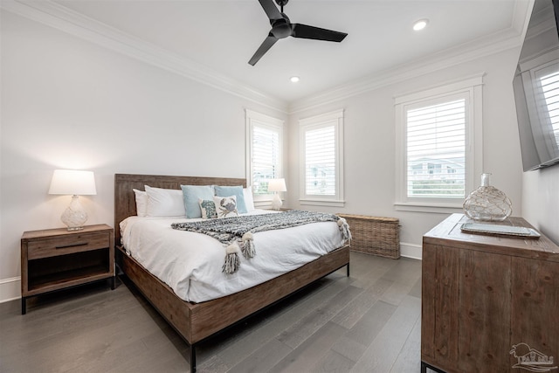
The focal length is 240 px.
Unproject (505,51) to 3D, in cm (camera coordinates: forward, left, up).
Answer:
(287, -275, 164)

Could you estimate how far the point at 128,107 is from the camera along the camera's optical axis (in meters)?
3.02

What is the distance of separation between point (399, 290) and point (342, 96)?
3325 millimetres

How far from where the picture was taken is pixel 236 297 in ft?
5.28

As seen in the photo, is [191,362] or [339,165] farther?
[339,165]

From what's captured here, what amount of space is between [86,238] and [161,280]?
119 centimetres

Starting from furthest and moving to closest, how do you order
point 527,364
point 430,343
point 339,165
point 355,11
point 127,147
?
point 339,165, point 127,147, point 355,11, point 430,343, point 527,364

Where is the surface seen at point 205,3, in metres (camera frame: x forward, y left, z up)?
(2.38, 0.74, 1.85)

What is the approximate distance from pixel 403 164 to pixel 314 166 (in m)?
1.67

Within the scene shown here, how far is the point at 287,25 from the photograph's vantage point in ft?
7.07

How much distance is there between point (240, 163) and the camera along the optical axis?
4.34m

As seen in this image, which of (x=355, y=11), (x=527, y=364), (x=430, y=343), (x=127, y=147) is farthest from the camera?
(x=127, y=147)

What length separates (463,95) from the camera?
3.14m

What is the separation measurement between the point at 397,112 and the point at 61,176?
4.36 meters

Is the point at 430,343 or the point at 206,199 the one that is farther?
the point at 206,199

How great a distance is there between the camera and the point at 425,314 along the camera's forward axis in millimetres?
1252

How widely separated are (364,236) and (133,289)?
3.22 metres

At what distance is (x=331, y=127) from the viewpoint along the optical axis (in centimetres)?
452

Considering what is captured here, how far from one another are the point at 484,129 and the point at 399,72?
4.75 ft

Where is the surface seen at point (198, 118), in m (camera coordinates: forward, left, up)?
(3.73, 1.28, 1.08)

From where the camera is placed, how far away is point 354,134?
420cm

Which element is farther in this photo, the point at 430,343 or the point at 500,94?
the point at 500,94

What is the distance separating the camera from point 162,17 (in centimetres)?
259
